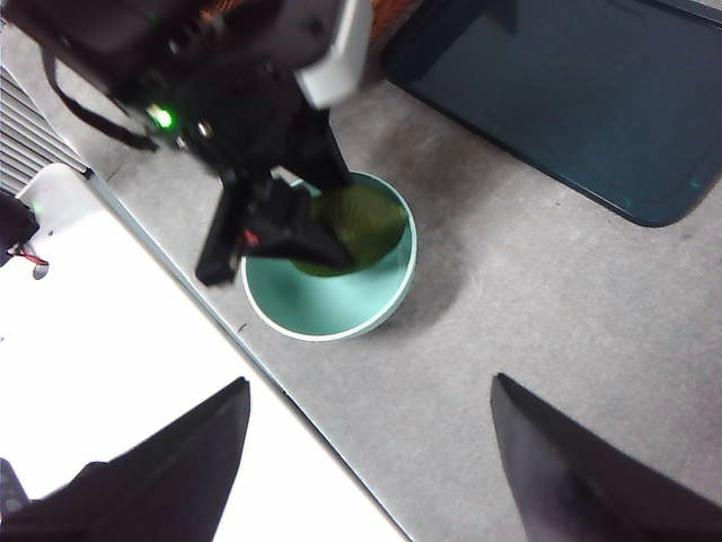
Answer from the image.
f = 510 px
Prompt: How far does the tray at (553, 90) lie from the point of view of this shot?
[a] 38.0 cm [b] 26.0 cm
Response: [a] 38.0 cm

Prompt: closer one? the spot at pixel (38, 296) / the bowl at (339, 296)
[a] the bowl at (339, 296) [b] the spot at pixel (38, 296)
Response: [a] the bowl at (339, 296)

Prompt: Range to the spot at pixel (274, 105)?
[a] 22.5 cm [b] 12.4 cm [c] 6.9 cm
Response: [a] 22.5 cm

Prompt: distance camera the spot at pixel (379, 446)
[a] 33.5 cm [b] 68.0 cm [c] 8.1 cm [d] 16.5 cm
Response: [a] 33.5 cm

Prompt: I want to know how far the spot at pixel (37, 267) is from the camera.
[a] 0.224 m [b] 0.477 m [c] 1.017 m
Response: [b] 0.477 m

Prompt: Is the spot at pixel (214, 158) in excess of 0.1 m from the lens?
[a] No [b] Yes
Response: [b] Yes

